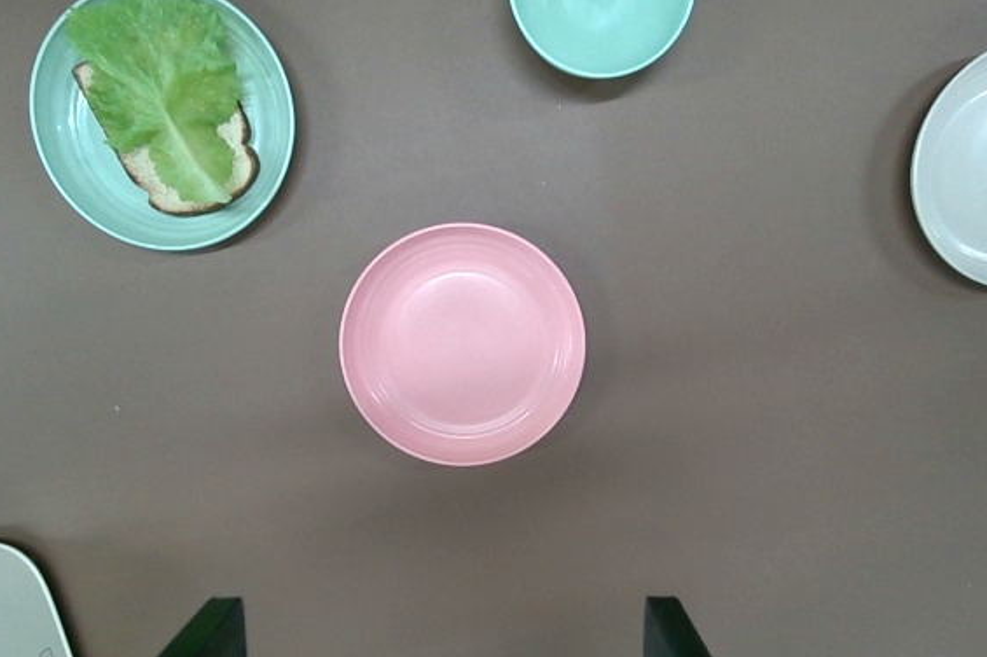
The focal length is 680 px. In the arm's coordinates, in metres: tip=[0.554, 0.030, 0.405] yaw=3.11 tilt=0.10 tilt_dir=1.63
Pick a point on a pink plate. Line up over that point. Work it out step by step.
Pink plate: at (462, 327)
Going straight down, the gripper lands at: (472, 339)
Gap right in the image: about -0.008 m
Gap up in the image: about 0.010 m
Image right, in the arm's axes = (cos(yaw), sin(yaw)) = (cos(3.11), sin(3.11)) = (-1.000, 0.032)
Image up, in the arm's axes = (-sin(yaw), cos(yaw)) = (-0.032, -1.000)
Move = gap right * image right + gap up * image up = -0.008 * (-1.000, 0.032) + 0.010 * (-0.032, -1.000) = (0.008, -0.010) m
New position = tip + move = (0.554, 0.030) + (0.008, -0.010) = (0.562, 0.020) m
Distance to move = sqrt(0.008^2 + (-0.010)^2) = 0.013 m
Lined up already (within 0.02 m)? 0.013 < 0.02, so yes
